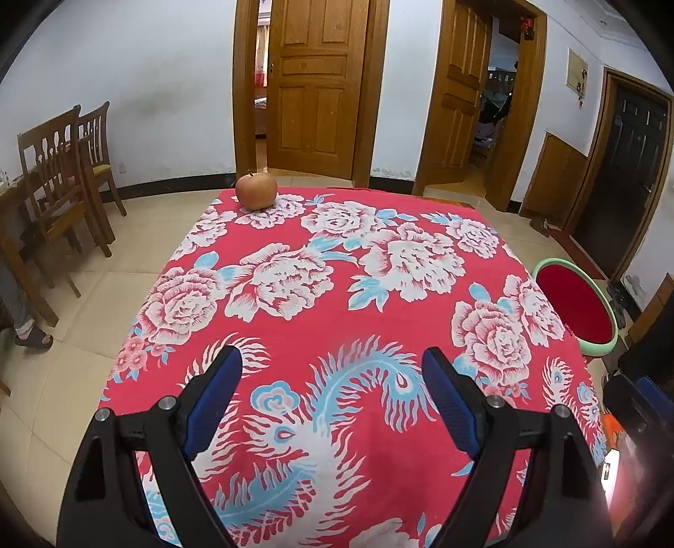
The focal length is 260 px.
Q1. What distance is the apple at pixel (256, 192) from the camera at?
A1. Roughly 15.1 in

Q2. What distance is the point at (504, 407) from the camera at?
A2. Roughly 2.5 in

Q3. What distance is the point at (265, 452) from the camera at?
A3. Roughly 6.0 in

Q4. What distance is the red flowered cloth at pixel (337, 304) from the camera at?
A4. Roughly 10.6 in

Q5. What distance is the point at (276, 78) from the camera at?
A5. Roughly 62.4 in

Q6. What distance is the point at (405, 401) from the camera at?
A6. Roughly 7.5 in

